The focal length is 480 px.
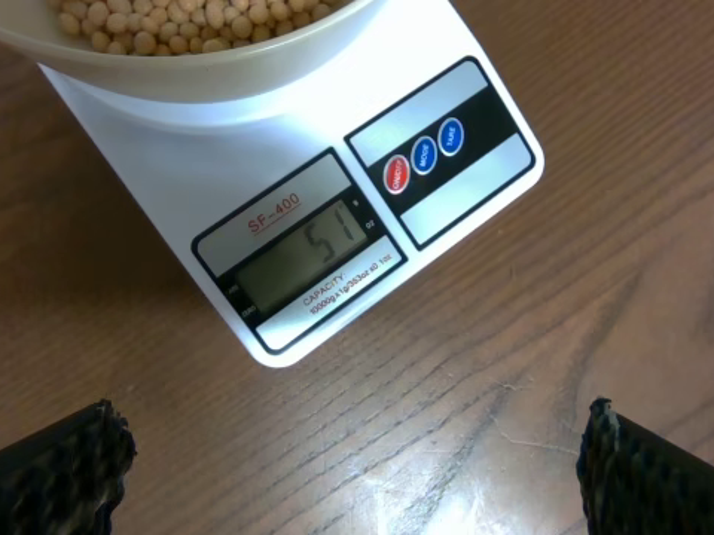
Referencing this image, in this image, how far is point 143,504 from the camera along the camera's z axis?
19.1 centimetres

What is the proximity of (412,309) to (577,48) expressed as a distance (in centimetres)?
15.5

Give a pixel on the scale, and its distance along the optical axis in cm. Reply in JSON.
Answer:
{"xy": [325, 223], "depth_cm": 19.4}

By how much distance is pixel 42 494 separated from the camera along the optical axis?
0.244 feet

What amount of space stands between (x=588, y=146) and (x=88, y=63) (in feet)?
0.71

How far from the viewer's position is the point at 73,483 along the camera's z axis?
82 millimetres

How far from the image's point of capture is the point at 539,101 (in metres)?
0.23

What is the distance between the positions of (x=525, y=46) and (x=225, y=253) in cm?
17.4

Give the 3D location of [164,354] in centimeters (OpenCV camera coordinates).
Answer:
(-7.8, 3.5, 19.6)

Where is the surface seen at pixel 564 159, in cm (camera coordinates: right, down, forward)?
(10.0, -5.2, 23.1)

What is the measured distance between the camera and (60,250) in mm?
194

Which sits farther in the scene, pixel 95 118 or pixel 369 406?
pixel 369 406

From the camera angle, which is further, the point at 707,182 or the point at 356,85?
the point at 707,182

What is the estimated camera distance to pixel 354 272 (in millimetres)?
198

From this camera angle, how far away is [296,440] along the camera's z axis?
0.661 feet

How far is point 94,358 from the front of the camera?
7.57 inches

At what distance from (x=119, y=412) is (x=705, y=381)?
0.879ft

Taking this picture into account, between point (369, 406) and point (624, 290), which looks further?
point (624, 290)
